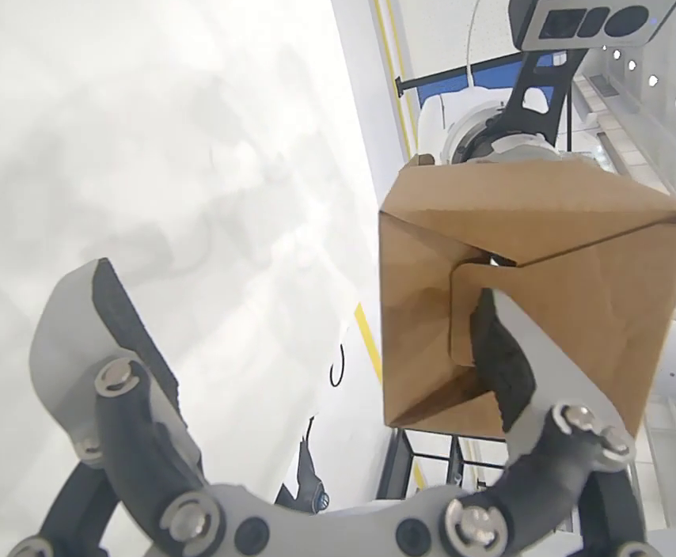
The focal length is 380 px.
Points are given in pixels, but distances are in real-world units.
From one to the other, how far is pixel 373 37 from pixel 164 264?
280.1cm

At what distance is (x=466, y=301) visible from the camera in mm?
129

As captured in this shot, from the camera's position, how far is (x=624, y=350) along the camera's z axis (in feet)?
0.377

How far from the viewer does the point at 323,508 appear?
87.2cm

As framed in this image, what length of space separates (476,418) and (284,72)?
1.253ft

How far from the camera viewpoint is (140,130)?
0.771 feet

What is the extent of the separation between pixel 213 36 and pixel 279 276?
8.46 inches

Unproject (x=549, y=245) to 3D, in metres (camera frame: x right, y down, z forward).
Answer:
(0.062, -0.010, 0.110)

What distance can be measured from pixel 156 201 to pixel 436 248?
0.653 feet

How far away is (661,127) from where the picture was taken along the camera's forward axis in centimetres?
533.3

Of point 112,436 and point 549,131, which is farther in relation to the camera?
point 549,131

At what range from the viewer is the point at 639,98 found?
5.603m

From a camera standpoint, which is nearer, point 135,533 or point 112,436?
point 112,436

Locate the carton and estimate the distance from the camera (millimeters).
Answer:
[566,290], 114 millimeters

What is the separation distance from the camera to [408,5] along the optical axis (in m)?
2.477

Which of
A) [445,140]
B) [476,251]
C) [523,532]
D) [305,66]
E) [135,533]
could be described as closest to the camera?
[523,532]

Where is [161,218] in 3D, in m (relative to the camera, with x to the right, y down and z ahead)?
(-0.117, -0.040, 0.249)

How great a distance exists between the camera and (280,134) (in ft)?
1.259
